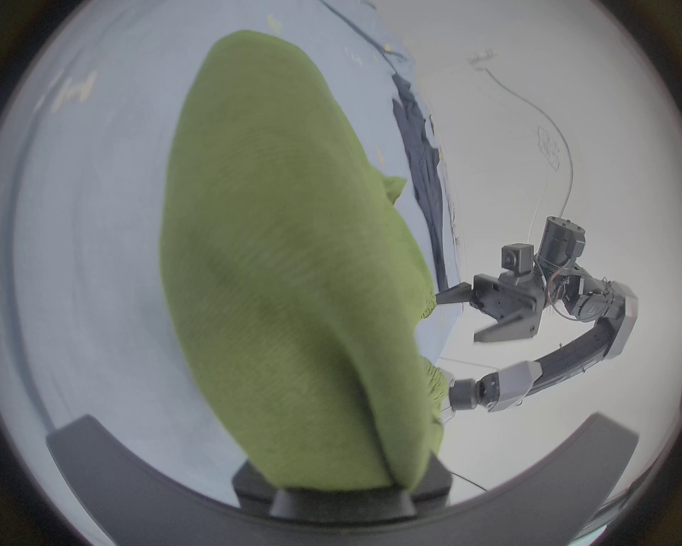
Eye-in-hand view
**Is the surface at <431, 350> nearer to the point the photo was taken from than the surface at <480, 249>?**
yes

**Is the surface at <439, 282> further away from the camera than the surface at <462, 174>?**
no

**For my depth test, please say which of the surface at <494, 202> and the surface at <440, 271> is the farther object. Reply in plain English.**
The farther one is the surface at <494, 202>.

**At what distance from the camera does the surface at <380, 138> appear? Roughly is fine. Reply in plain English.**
25 centimetres, roughly.

